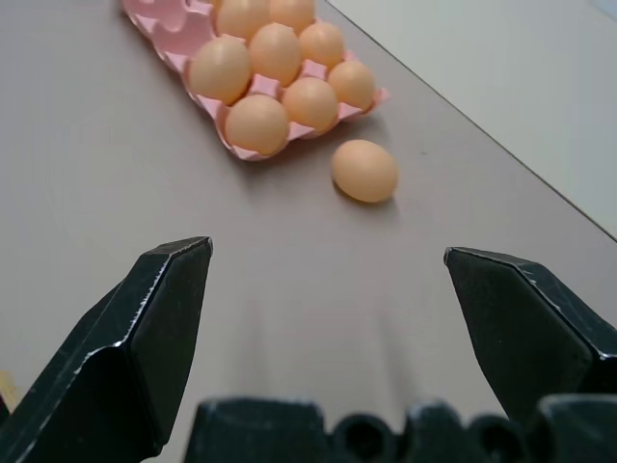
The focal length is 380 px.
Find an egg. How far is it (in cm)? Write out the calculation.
Position in the image: (361, 164)
Endpoints: (333, 171), (397, 171)
Span in pixels = 397 - 333 = 64 px
Physical span ≈ 4.4 cm
Depth = focal length * physical span / span in pixels = 380 * 4.4 / 64 = 26.1 cm
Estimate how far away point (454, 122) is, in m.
0.34
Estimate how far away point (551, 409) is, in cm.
5.0
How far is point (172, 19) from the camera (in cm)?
30.3
